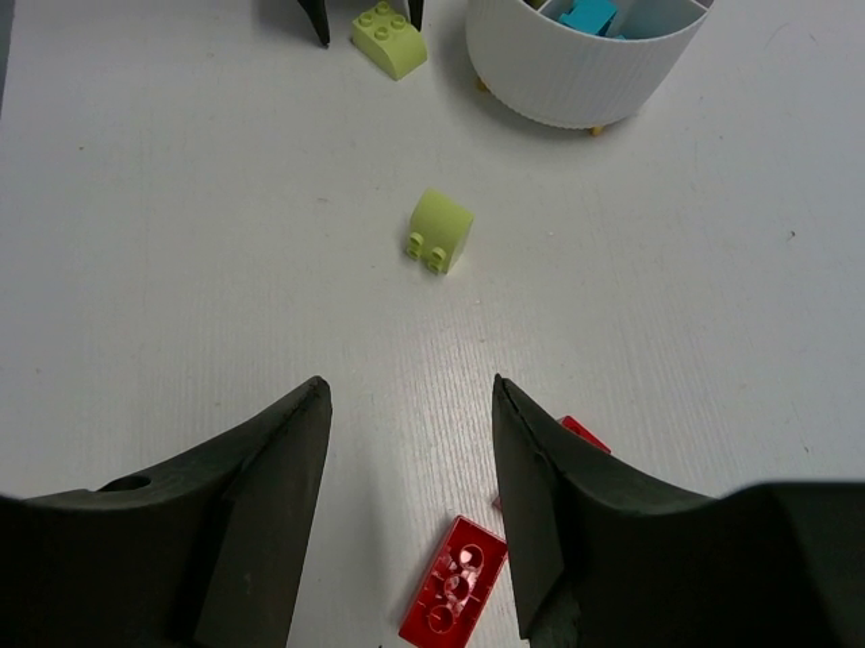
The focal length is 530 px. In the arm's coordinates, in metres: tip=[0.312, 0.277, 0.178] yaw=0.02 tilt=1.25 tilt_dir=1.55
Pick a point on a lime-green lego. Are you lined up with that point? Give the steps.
Lime-green lego: pixel (439, 226)
Going straight down, the gripper lands at: (386, 459)
Offset right in the image ≈ 0.023 m
Offset up in the image ≈ 0.126 m
Image right, in the arm's axes = (cos(yaw), sin(yaw)) = (cos(0.02), sin(0.02)) = (1.000, 0.020)
Image up, in the arm's axes = (-sin(yaw), cos(yaw)) = (-0.020, 1.000)
Move = offset right * image right + offset up * image up = 0.023 * (1.000, 0.020) + 0.126 * (-0.020, 1.000) = (0.020, 0.126) m
Goal = tip + move = (0.312, 0.277) + (0.020, 0.126) = (0.332, 0.403) m
Distance to move = sqrt(0.020^2 + 0.126^2) = 0.128 m
Lined up (within 0.02 m)? 0.128 >= 0.02, so no
